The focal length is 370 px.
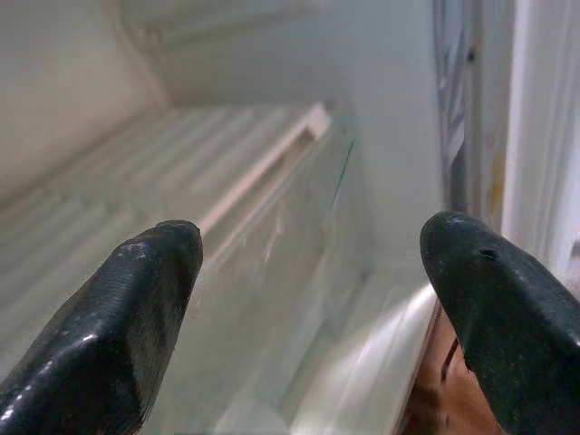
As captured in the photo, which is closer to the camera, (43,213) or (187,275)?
(187,275)

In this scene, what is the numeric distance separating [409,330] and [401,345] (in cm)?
2.0

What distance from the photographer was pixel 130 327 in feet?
0.200

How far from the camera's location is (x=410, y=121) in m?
0.331

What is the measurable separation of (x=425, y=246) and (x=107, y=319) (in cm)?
7.6

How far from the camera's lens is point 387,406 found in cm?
34.5

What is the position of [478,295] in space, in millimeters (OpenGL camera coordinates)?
(38, -16, -75)

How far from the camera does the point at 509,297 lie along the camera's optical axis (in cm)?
6.6

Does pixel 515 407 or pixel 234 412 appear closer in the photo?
pixel 515 407

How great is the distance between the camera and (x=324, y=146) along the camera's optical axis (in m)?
0.318

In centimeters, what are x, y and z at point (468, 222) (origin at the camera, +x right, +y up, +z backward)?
(4.1, -0.1, -8.5)

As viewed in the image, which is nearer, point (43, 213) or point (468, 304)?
point (468, 304)

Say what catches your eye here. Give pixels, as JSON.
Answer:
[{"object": "ribbed white shelf", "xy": [173, 173]}]

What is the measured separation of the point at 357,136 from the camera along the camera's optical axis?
0.362m

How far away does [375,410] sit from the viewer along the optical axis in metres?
0.345

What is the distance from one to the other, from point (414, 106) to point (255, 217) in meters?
0.173

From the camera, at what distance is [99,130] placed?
42.9 cm

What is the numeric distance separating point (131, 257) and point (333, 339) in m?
0.365
